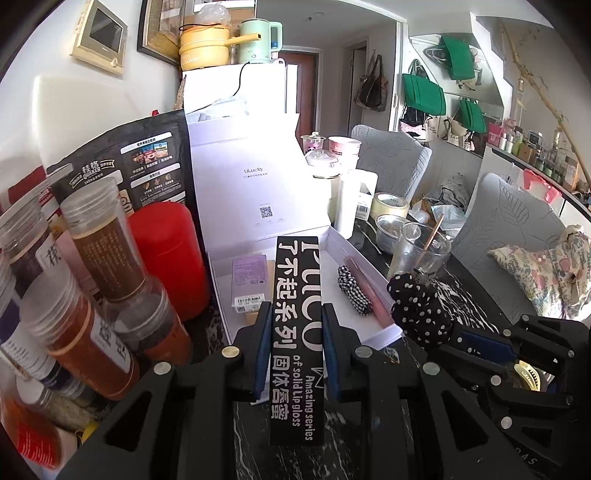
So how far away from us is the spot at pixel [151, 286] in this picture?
20cm
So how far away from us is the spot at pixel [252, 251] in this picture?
37cm
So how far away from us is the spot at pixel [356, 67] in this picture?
219cm
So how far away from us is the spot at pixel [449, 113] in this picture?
164cm
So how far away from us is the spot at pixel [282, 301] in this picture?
11cm
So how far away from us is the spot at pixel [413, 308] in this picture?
12cm
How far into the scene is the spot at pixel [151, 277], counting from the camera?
21cm
